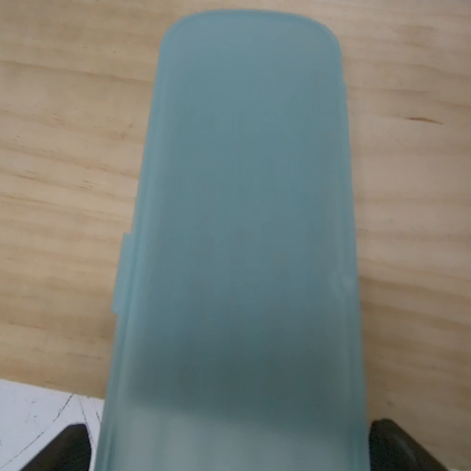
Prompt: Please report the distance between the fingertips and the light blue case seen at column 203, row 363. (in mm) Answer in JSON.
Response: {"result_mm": 23}

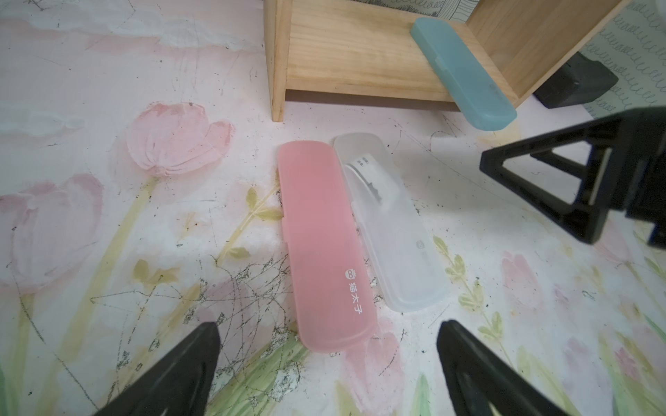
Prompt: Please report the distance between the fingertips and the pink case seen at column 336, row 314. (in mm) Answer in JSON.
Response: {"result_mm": 122}

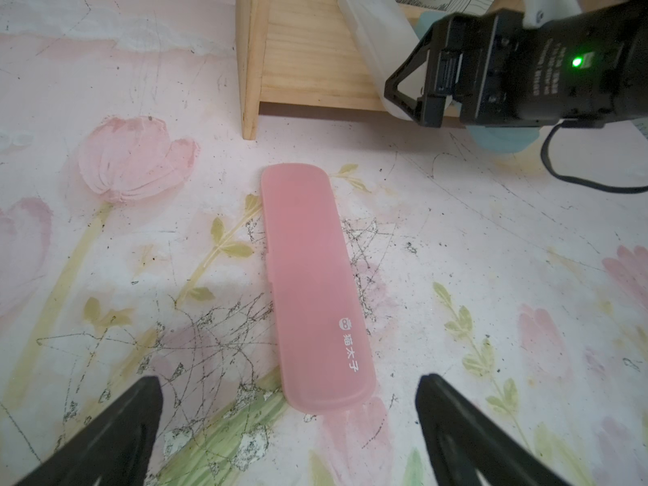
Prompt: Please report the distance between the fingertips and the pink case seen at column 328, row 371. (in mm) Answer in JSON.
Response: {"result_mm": 126}

